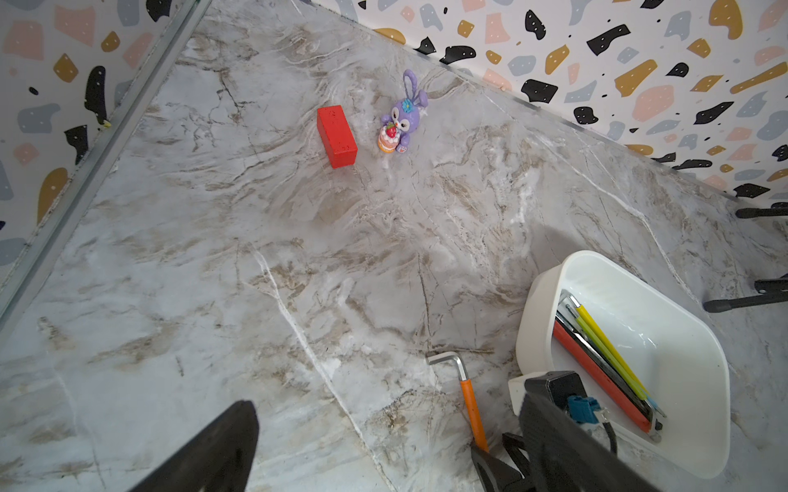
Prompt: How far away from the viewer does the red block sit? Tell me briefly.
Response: The depth is 31.2 cm.

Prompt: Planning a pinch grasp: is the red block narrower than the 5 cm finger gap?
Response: Yes.

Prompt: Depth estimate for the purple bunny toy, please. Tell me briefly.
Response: Depth: 32.2 cm.

